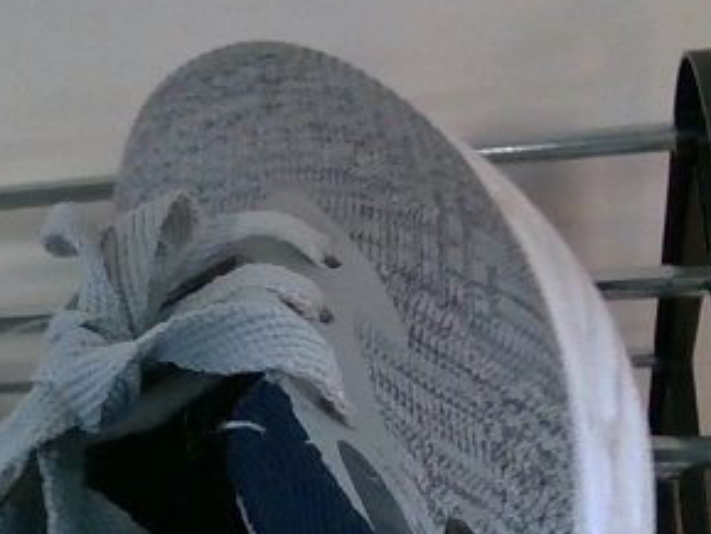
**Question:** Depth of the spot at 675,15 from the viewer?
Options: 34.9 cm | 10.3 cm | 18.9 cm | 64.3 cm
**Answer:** 34.9 cm

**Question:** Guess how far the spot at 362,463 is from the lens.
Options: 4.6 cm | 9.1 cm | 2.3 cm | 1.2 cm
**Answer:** 9.1 cm

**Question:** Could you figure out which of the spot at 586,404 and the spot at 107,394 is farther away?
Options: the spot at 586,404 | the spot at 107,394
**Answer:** the spot at 586,404

